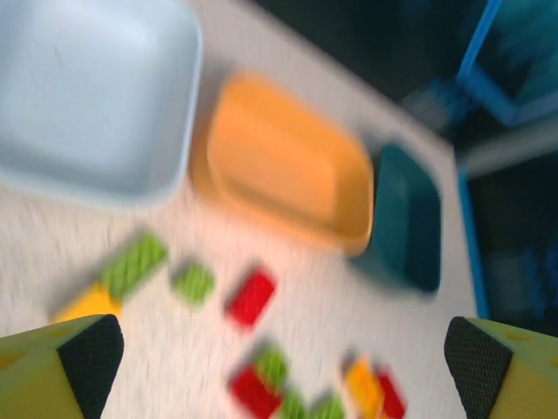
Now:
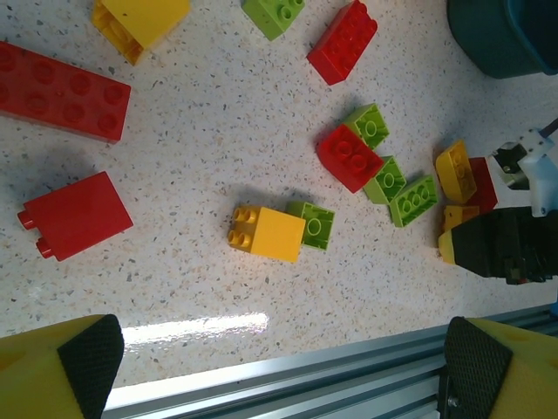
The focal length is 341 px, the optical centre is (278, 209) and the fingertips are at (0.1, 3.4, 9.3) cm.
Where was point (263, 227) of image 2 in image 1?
out of view
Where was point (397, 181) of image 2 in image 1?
[302, 408]
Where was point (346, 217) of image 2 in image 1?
out of view
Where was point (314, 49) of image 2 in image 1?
[227, 308]
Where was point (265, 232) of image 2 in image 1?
out of view
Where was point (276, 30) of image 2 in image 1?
[195, 304]
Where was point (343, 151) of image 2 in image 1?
[250, 392]
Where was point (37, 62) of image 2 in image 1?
out of view
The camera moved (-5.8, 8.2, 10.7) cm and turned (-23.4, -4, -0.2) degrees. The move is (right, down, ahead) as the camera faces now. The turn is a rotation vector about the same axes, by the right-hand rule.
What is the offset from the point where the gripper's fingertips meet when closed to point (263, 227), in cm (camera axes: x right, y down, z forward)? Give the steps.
In image 1: out of view, so can't triangulate
Estimated depth ≈ 22.2 cm
Right of the camera = (x - centre x) · depth / focal length = (263 - 278) · 22.2 / 341 = -1.0 cm
Down from the camera = (y - centre y) · depth / focal length = (227 - 209) · 22.2 / 341 = 1.2 cm
Offset = (right, down, depth) - fingertips = (-1.0, 1.2, 22.2) - (0.1, 3.4, 9.3) = (-1.1, -2.2, 12.9) cm
If I closed now, would that point be between the fingertips? no
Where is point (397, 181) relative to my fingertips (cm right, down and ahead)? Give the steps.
In image 1: (302, 408)
Lens distortion: small
Corrected for the turn = (302, 408) rotated by (23.4, 4, 0.2) degrees = (321, 251)
Disparity in x = 321 - 397 = -76 px
Pixels from centre = 321 - 278 = 43 px
Depth = (focal length · move right - pixels from centre · move ahead) / disparity = (341 · (-5.8) - 43 · 10.7) / (-76) = (-1977.8 - 460.1) / (-76) = -2437.9 / (-76) = 32.1 cm
Right of the camera = (x - centre x) · depth / focal length = (397 - 278) · 32.1 / 341 = 11.2 cm
Down from the camera = (y - centre y) · depth / focal length = (181 - 209) · 32.1 / 341 = -2.6 cm
Offset = (right, down, depth) - fingertips = (11.2, -2.6, 32.1) - (0.1, 3.4, 9.3) = (11.1, -6.0, 22.8) cm
If I closed now, would that point be between the fingertips? no
